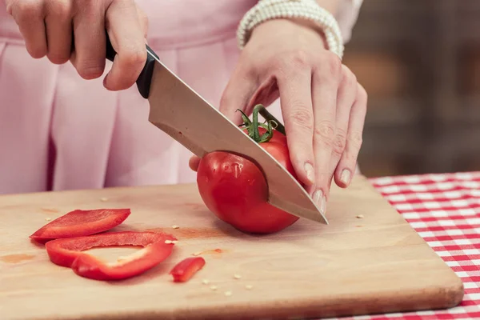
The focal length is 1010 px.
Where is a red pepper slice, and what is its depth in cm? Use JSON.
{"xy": [109, 239], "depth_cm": 78.4}
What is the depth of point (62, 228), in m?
0.79
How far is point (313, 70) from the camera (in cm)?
84.8
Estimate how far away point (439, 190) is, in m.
0.94
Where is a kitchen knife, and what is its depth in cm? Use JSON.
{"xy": [214, 133], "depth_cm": 78.2}
